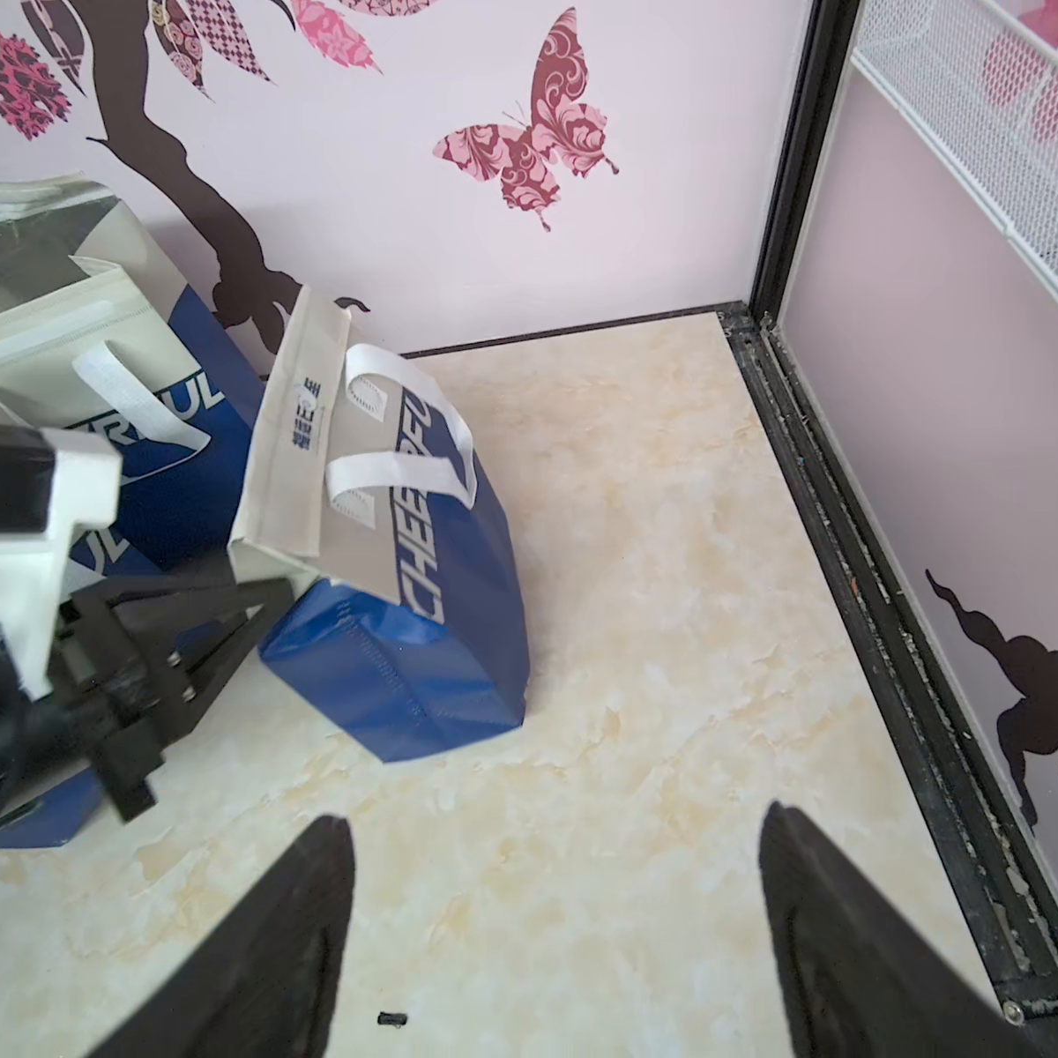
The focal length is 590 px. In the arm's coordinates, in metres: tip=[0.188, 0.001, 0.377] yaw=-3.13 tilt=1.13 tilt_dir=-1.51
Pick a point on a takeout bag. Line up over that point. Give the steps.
Takeout bag: at (373, 516)
Spot straight below the gripper: (613, 965)
Error right in the picture ≈ -0.113 m
Error up in the picture ≈ 0.172 m
Picture right, in the arm's axes = (cos(yaw), sin(yaw)) = (cos(-3.13), sin(-3.13)) = (-1.000, -0.012)
Picture up, in the arm's axes = (-sin(yaw), cos(yaw)) = (0.012, -1.000)
Move = error right × picture right + error up × picture up = -0.113 × (-1.000, -0.012) + 0.172 × (0.012, -1.000) = (0.115, -0.171) m
Target = tip + move = (0.188, 0.001) + (0.115, -0.171) = (0.303, -0.170) m
Distance to move = √(0.115² + (-0.171)²) = 0.206 m
Already lined up (within 0.02 m)? 0.206 ≥ 0.02, so no
